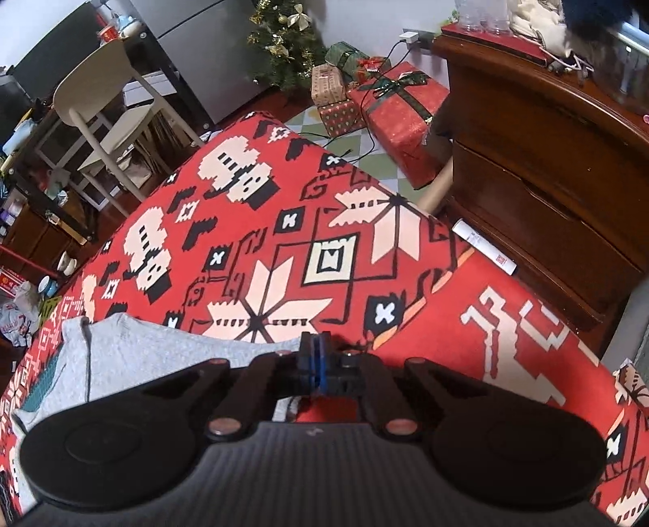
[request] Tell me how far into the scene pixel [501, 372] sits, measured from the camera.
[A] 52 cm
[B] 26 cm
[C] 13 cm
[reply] [C]
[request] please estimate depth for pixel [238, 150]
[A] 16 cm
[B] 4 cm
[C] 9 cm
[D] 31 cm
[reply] [D]
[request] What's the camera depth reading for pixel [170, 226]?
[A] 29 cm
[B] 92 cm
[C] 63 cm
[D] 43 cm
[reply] [A]
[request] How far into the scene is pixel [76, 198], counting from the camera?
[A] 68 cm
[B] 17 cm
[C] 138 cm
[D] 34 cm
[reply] [C]
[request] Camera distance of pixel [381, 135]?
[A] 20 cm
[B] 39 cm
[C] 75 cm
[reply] [C]
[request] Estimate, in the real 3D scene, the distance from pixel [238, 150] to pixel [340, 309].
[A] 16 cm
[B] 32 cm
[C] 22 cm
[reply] [C]
